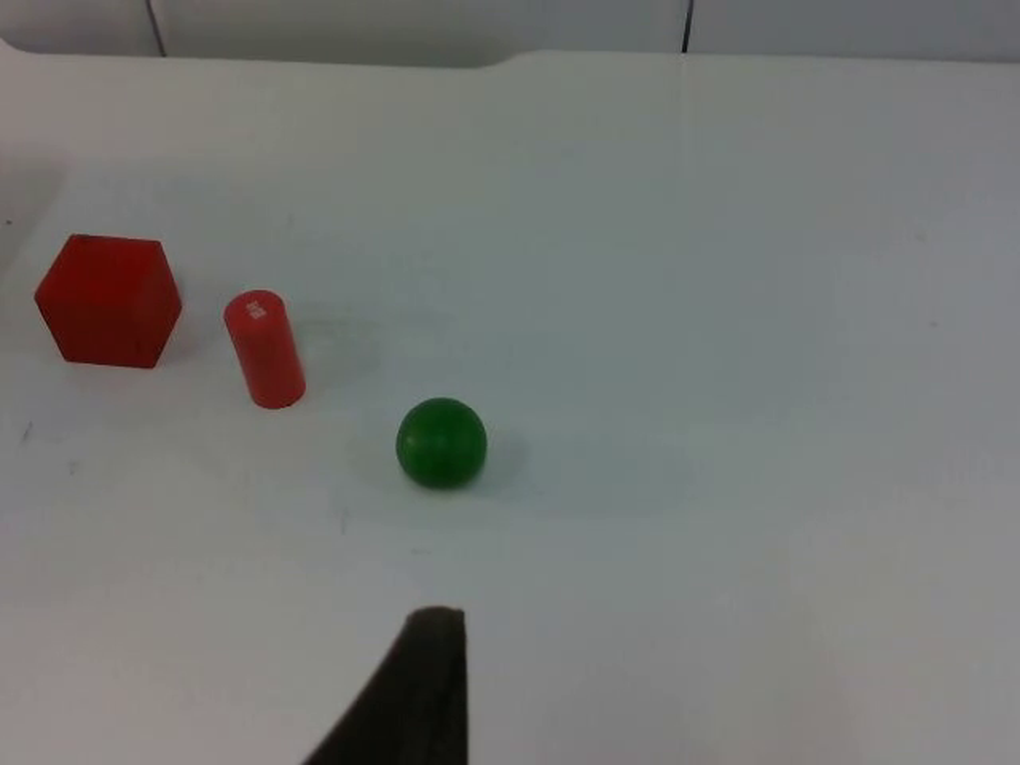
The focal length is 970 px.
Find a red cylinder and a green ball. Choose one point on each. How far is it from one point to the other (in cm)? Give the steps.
Red cylinder: at (266, 349), depth ≈ 47.1 cm
Green ball: at (442, 442), depth ≈ 44.7 cm
Gap across the image ≈ 9.7 cm
Depth gap = 47.1 − 44.7 = 2.4 cm
Straight-line distance = √(gap across the image² + depth gap²) = √(9.7² + 2.4²) = 10.0 cm
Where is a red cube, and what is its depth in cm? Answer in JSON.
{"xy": [110, 302], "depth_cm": 48.8}
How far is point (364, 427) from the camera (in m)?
0.496
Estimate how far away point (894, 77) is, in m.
0.710
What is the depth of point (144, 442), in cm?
49.1
